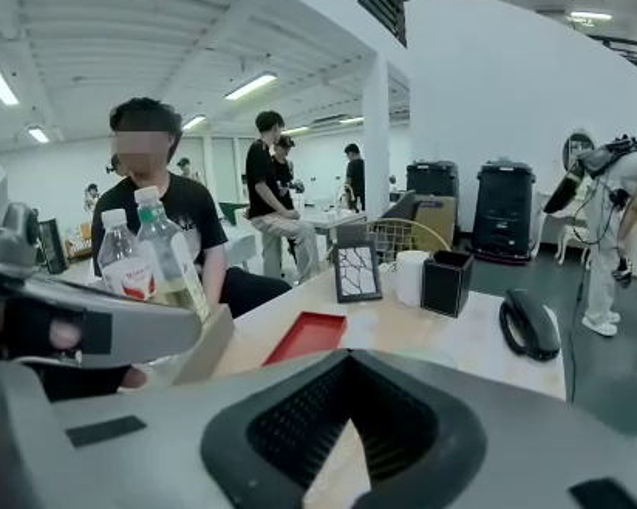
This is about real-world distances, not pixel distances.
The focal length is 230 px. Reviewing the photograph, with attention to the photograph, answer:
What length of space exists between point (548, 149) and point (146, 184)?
11.454ft

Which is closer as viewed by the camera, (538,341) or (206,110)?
(538,341)

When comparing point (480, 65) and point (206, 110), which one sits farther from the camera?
point (206, 110)

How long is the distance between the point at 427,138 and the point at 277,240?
2.399 metres

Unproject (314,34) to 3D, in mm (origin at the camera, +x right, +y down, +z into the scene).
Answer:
(-116, -2152, 1756)

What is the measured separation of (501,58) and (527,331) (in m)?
3.391

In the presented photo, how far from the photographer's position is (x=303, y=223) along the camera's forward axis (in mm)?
1729

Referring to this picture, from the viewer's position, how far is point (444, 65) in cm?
221.8

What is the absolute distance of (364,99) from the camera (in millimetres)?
2386

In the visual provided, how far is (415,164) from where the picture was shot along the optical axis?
2.365 m

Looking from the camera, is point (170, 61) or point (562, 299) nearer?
point (562, 299)

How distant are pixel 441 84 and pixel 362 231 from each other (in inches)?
123.37

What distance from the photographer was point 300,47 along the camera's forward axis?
2.245 metres

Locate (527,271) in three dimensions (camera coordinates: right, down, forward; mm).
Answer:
(2001, 213, 1731)

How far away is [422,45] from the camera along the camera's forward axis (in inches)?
90.80

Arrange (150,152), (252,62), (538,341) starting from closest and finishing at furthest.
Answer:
(538,341) < (150,152) < (252,62)

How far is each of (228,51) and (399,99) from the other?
122.82 inches

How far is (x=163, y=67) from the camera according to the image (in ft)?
7.270

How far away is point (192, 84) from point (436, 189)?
3770 millimetres

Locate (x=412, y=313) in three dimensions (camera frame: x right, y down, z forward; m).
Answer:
(0.199, 0.131, 0.475)

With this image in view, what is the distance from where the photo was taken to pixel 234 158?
17.019ft

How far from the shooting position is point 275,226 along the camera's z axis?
1745 mm

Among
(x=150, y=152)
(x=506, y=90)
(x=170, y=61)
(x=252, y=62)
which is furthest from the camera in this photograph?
(x=252, y=62)
